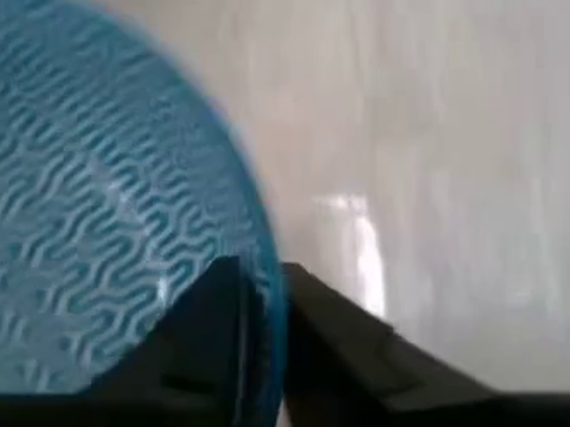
If I'm looking through this camera, how far away is the spot at (9, 23)? Round it. Tell me briefly.
Answer: 4 in.
which is deeper the spot at (368, 374) or the spot at (162, 177)
Tell me briefly.
Answer: The spot at (162, 177) is farther.
What's the length of the vector from the spot at (519, 153) to the spot at (162, 177)? Round it. Tell me briefly.
Answer: Estimated: 5 in.
Give the depth of the spot at (529, 381) relative to the camera. Round it. Tell me briefly.
Answer: 7 in.
